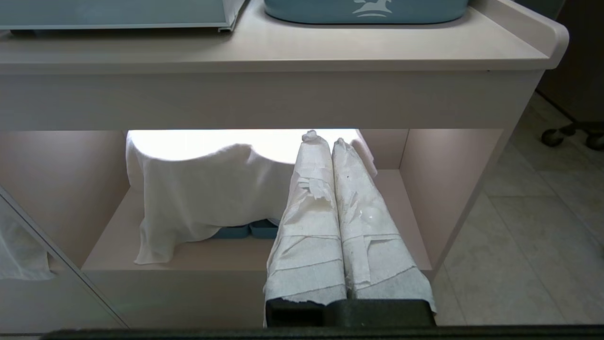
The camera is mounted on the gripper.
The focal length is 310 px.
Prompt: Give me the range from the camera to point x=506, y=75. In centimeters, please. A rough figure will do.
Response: 38 centimeters

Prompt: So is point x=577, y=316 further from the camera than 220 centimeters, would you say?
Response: no

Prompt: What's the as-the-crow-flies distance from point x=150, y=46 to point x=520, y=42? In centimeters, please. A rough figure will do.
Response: 48 centimeters

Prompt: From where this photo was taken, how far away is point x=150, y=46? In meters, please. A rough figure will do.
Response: 0.40 meters

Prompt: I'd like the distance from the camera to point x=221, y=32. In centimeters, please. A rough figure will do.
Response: 43 centimeters

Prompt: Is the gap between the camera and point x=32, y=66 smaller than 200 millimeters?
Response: no

